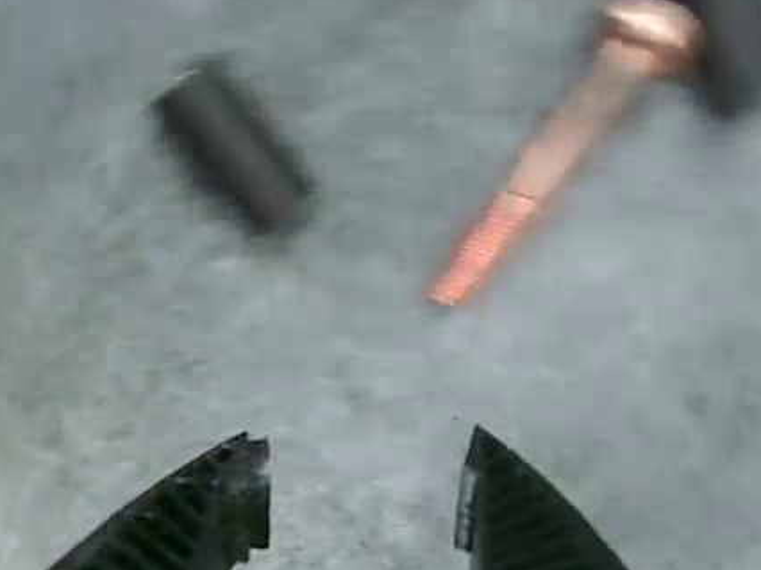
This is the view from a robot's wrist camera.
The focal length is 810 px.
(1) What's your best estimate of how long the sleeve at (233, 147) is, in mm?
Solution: close to 39mm
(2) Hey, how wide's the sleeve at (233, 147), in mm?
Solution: Roughly 21mm.
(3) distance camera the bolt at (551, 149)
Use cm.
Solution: 17.3cm or so.
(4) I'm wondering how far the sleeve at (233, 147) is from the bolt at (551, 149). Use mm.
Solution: Around 68mm.
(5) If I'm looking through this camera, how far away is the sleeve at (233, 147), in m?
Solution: Approximately 0.168m.
